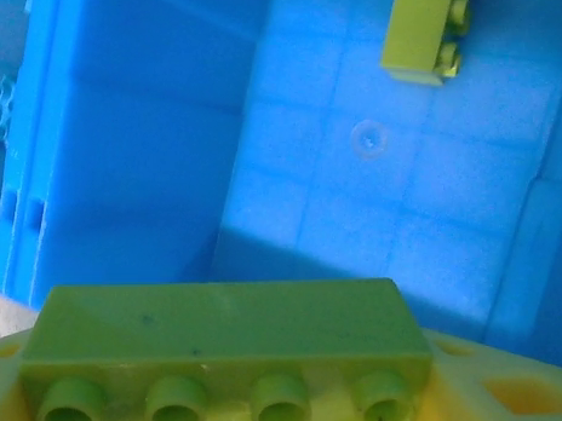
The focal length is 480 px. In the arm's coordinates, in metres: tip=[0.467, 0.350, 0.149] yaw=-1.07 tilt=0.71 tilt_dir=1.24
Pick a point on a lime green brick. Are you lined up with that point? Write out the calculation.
Lime green brick: pixel (224, 345)
Going straight down, the gripper lands at: (226, 351)
Gap right in the image ≈ 0.011 m
Gap up in the image ≈ 0.008 m
Image right, in the arm's axes = (cos(yaw), sin(yaw)) = (cos(-1.07), sin(-1.07)) = (0.480, -0.877)
Image up, in the arm's axes = (-sin(yaw), cos(yaw)) = (0.877, 0.480)
Move = gap right * image right + gap up * image up = 0.011 * (0.480, -0.877) + 0.008 * (0.877, 0.480) = (0.012, -0.006) m
New position = tip + move = (0.467, 0.350) + (0.012, -0.006) = (0.479, 0.344) m
Length of the move = sqrt(0.012^2 + (-0.006)^2) = 0.013 m
Lined up (within 0.02 m)? 0.013 < 0.02, so yes
